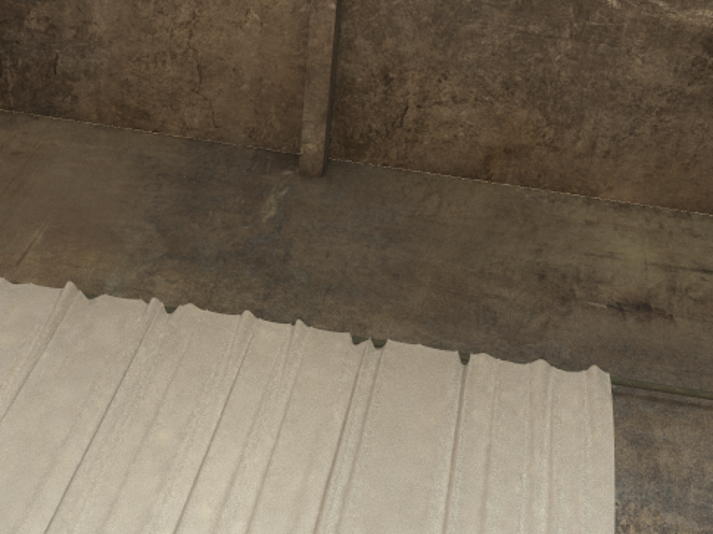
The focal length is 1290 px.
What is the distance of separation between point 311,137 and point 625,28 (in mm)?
2555

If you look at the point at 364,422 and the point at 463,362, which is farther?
the point at 463,362

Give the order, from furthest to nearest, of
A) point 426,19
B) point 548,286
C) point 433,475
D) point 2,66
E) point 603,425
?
point 2,66 > point 426,19 > point 548,286 > point 603,425 > point 433,475

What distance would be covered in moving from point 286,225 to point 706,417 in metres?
3.55

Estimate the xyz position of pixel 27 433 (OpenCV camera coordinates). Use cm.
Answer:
(-191, 95, 744)

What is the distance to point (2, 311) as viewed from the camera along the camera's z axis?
8.50m

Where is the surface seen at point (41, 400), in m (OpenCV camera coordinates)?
(-1.88, 0.79, 7.70)

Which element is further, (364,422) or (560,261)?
(560,261)

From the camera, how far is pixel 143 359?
26.8 feet

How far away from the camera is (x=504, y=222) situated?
34.7ft

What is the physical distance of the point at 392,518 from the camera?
23.2ft

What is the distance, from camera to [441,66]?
1078cm

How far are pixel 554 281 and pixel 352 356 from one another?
206 centimetres

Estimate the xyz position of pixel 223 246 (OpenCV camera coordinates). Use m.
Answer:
(-1.00, -0.14, 9.85)

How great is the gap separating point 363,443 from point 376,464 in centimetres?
17

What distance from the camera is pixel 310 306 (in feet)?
30.3

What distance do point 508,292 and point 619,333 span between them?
2.87ft

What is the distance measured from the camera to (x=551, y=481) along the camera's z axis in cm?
750

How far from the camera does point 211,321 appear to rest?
862 cm

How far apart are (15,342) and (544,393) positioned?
3.37 metres

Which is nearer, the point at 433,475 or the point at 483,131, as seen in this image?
the point at 433,475

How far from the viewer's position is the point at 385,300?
30.8 feet

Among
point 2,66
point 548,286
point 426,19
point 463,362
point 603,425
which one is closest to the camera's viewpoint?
point 603,425
